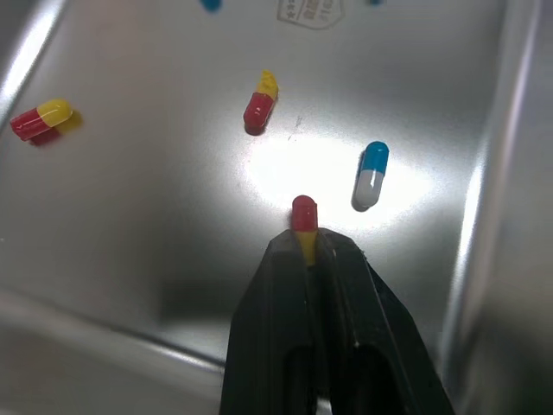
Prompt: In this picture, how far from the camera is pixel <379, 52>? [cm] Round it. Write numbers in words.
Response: Twelve centimetres.

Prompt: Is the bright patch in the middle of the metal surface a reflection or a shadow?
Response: Reflection

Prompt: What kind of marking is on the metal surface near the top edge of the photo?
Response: a small stamped logo

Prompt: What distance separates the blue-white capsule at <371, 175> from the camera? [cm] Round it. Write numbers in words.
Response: Eleven centimetres.

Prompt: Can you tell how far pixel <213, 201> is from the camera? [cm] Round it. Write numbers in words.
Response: Eleven centimetres.

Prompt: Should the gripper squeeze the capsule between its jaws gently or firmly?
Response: Gently

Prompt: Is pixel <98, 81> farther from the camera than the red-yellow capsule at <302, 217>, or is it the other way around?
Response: Pixel <98, 81>.

